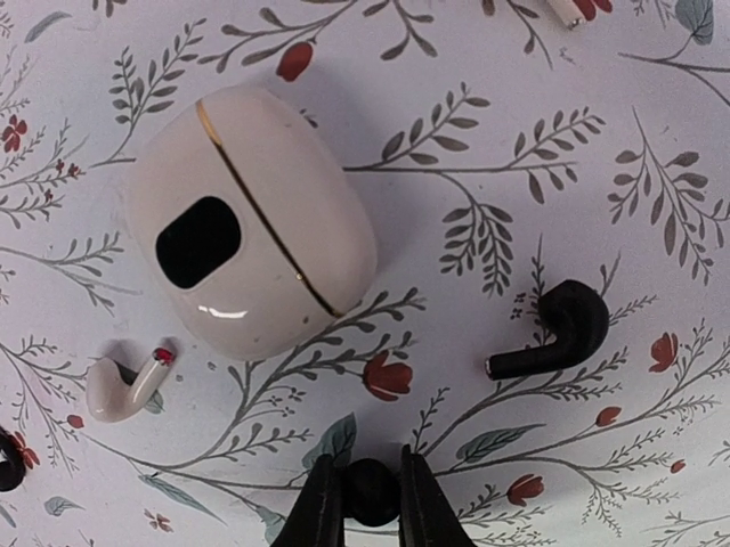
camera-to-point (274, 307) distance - 2.6 inches
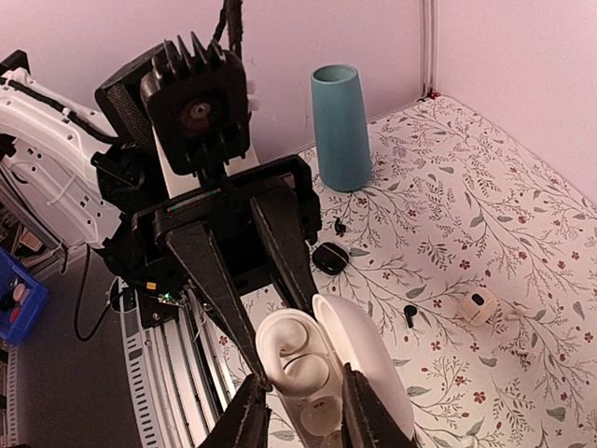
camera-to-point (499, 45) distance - 19.3 inches
